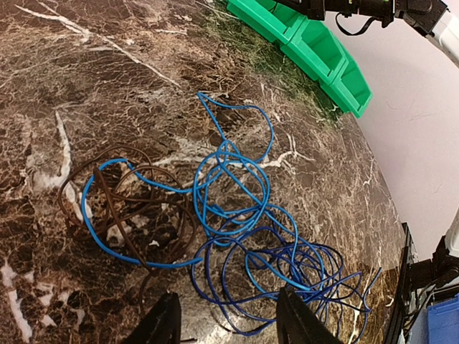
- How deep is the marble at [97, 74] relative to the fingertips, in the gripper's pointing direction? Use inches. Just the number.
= 4.1
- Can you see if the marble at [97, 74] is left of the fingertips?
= yes
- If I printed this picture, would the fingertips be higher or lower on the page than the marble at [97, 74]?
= lower
